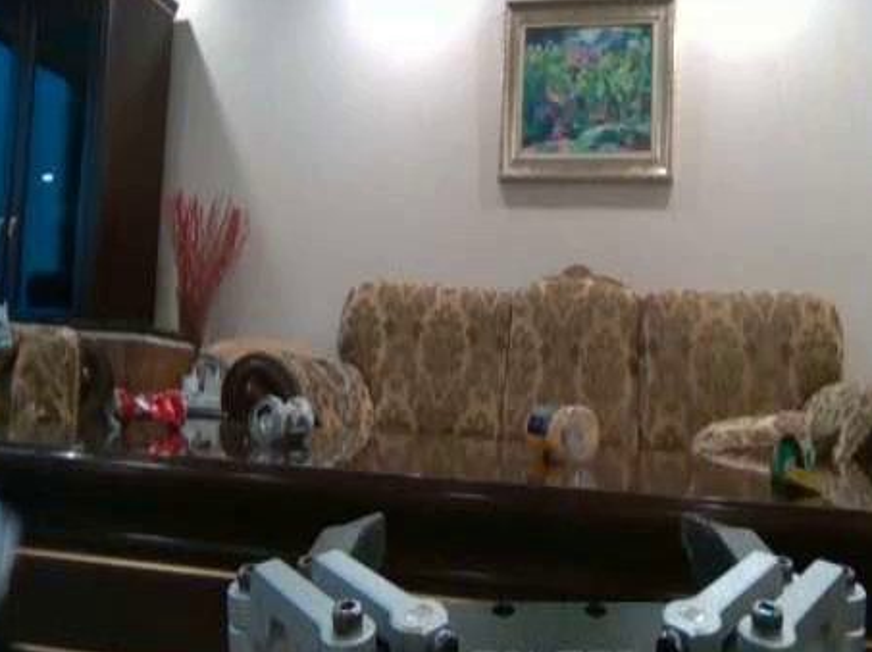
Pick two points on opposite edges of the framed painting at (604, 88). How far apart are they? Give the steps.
Physical span ~ 75.0 cm
Opposite edges: (505, 88), (672, 88)
Span in pixels = 672 - 505 = 167 px
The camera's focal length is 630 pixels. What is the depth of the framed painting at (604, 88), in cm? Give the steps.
Distance = focal length * physical span / span in pixels = 630 * 75.0 / 167 = 282.9 cm
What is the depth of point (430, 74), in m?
2.959
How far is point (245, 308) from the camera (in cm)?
302.1
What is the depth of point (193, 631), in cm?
73.7
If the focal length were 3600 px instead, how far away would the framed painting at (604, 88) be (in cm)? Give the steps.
Distance = focal length * physical span / span in pixels = 3600 * 75.0 / 167 = 1616.8 cm
